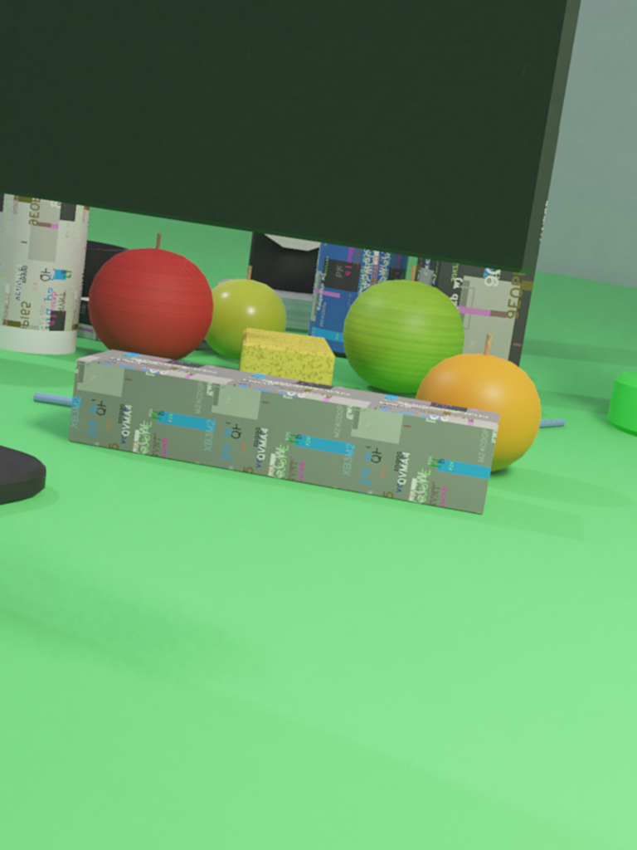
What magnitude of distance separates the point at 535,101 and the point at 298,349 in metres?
0.467

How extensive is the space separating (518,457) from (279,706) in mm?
306

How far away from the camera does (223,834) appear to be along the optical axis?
0.209 m

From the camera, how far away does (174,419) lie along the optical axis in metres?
0.491

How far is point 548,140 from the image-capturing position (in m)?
0.235

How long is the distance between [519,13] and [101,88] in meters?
0.109

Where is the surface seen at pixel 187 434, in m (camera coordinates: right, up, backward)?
(-0.056, -0.004, -0.491)

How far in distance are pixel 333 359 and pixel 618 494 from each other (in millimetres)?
210

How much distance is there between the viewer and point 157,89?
27.9cm

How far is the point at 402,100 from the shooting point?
0.248 m

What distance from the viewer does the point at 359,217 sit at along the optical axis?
0.837ft

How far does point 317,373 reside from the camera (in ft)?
2.291

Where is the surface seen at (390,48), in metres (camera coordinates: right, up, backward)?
(0.015, 0.081, -0.248)

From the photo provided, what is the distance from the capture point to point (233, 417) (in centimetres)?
48.6

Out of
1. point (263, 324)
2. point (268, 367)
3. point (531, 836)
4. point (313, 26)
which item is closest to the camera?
point (531, 836)

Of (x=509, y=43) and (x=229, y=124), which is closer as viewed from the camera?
(x=509, y=43)
